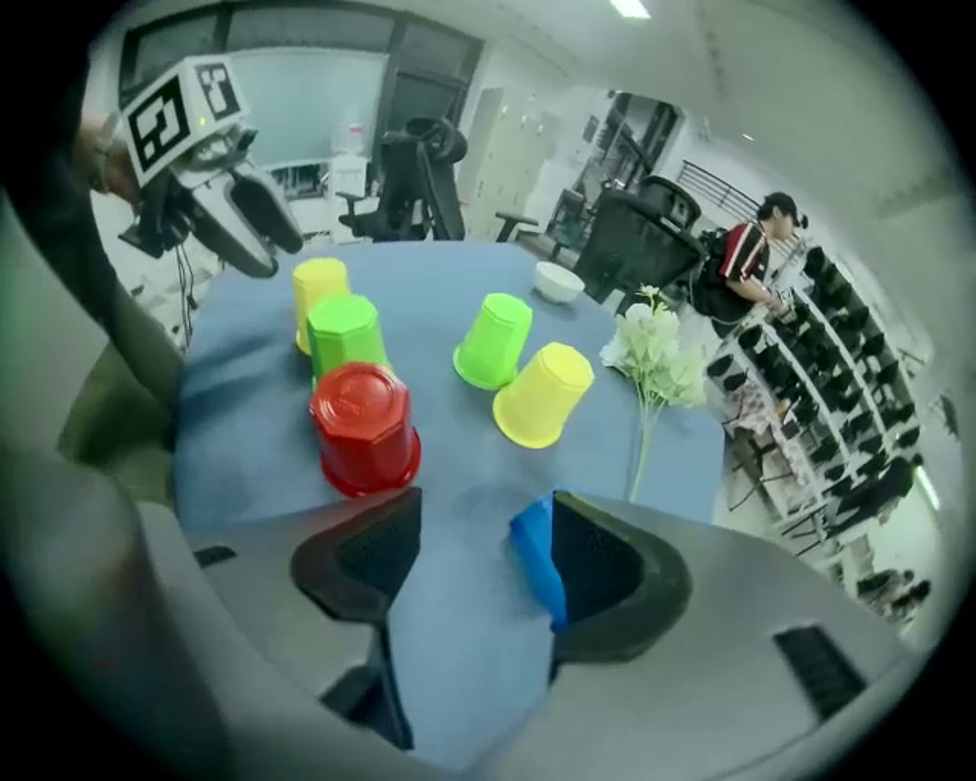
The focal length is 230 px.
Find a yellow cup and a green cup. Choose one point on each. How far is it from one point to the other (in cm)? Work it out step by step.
Yellow cup: at (534, 408), depth ≈ 18.4 cm
Green cup: at (485, 359), depth ≈ 21.7 cm
Difference across the image ≈ 5.8 cm
Depth difference = 21.7 - 18.4 = 3.3 cm
Straight-line distance = sqrt(difference across the image^2 + depth difference^2) = sqrt(5.8^2 + 3.3^2) = 6.7 cm
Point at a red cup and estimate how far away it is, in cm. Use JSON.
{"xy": [360, 404], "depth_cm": 10.1}
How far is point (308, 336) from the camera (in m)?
0.13
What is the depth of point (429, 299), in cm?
31.1
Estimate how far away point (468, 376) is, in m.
0.23
